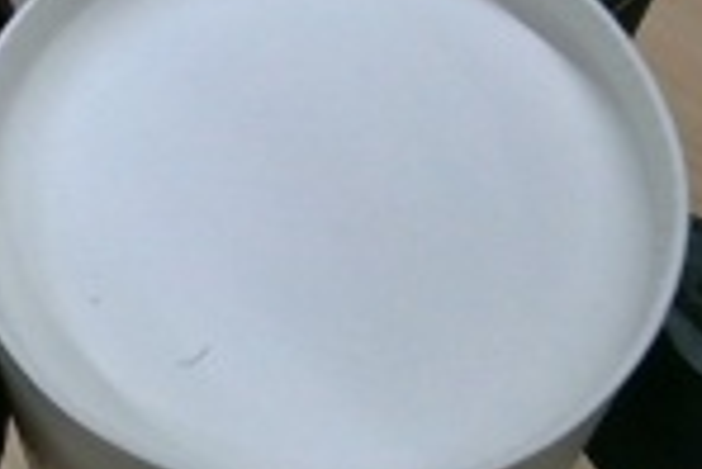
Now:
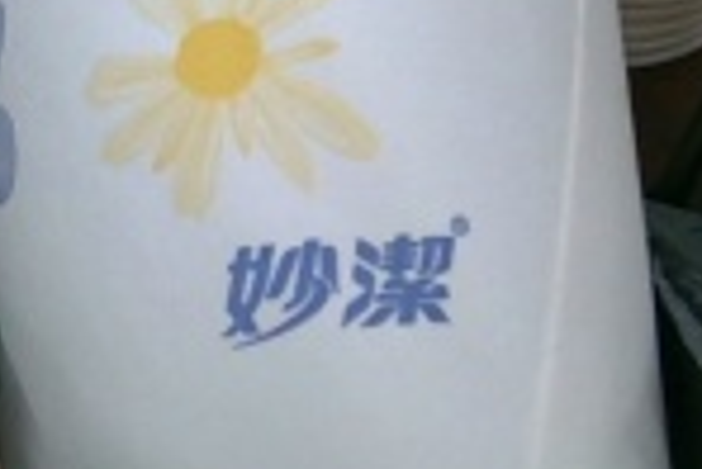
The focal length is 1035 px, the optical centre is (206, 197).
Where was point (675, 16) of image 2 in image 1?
hidden
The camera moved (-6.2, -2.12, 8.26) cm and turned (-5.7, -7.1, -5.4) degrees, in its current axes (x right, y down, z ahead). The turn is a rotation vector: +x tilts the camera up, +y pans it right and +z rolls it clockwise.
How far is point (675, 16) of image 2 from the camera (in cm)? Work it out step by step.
In image 1: hidden, so can't triangulate
Depth ≈ 20.8 cm
